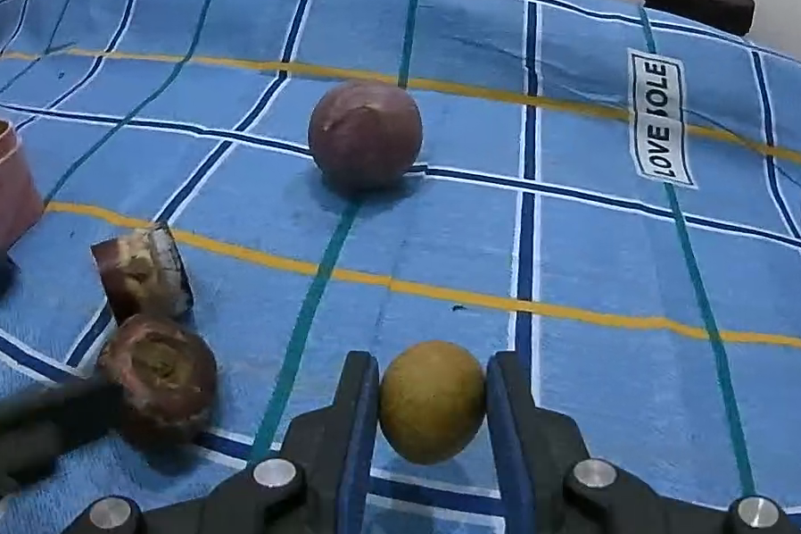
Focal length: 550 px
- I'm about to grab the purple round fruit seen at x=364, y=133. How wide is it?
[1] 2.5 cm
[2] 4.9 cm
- 2
